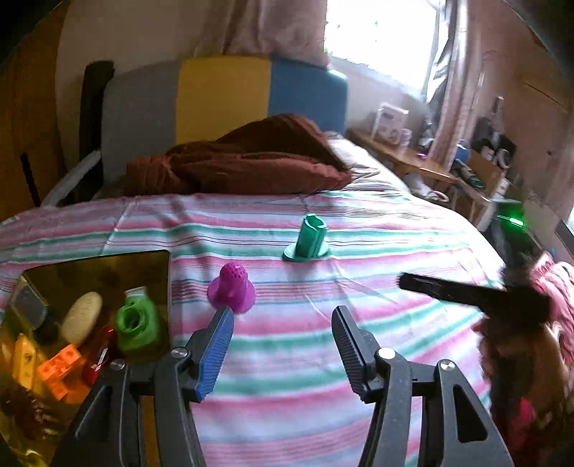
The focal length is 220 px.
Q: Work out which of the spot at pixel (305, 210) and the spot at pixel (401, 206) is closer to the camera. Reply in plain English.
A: The spot at pixel (305, 210) is the nearer one.
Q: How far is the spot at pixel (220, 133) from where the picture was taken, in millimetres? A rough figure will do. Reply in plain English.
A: It's 768mm away.
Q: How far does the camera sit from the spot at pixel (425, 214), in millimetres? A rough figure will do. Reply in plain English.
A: 501mm or so.
